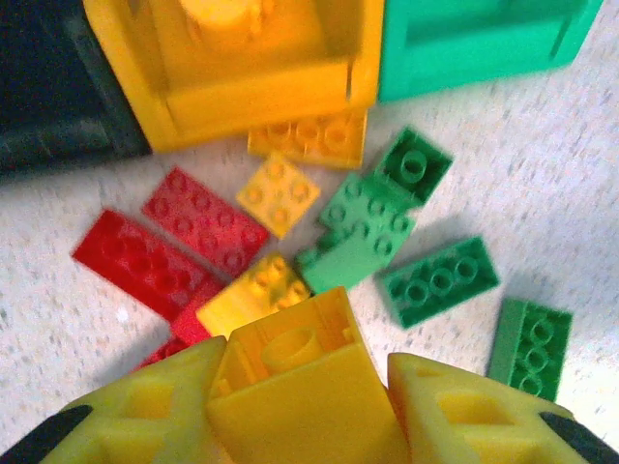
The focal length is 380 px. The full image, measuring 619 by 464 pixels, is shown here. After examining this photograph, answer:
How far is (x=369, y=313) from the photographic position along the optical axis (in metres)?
0.229

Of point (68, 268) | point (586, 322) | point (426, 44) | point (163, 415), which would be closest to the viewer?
point (163, 415)

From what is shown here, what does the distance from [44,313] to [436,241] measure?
0.768ft

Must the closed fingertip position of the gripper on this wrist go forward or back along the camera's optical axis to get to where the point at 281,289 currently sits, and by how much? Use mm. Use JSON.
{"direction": "forward", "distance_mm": 96}

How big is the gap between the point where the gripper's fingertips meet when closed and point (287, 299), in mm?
95

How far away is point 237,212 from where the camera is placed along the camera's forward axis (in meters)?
0.205

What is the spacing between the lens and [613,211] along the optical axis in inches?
9.79

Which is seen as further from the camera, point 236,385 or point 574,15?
point 574,15

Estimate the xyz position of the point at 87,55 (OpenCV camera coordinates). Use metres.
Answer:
(-0.090, -0.072, 0.151)

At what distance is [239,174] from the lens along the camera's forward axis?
225 mm

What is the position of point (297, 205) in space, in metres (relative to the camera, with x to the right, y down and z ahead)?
(-0.006, -0.013, 0.189)

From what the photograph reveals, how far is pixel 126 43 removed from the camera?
15.2 centimetres

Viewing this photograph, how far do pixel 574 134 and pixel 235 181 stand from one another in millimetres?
225

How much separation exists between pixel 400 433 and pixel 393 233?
5.88 inches

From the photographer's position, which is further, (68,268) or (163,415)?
(68,268)

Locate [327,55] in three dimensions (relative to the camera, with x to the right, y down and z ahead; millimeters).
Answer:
(11, -107, 227)

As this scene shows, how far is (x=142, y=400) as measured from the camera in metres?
0.069

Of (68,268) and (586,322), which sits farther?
(586,322)

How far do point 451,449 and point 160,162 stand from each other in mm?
212

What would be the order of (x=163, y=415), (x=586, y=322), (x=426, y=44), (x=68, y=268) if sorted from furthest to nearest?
(x=586, y=322) → (x=68, y=268) → (x=426, y=44) → (x=163, y=415)

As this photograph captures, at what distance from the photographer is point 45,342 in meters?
0.210

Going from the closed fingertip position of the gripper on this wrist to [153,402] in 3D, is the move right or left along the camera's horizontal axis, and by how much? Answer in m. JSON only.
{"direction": "left", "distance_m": 0.031}

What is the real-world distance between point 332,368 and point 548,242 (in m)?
0.234

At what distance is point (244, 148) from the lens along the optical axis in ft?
0.741

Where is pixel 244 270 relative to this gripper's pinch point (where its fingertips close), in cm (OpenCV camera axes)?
(-3.7, -1.3, 11.2)

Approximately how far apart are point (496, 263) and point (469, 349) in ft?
0.187

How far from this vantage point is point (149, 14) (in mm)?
210
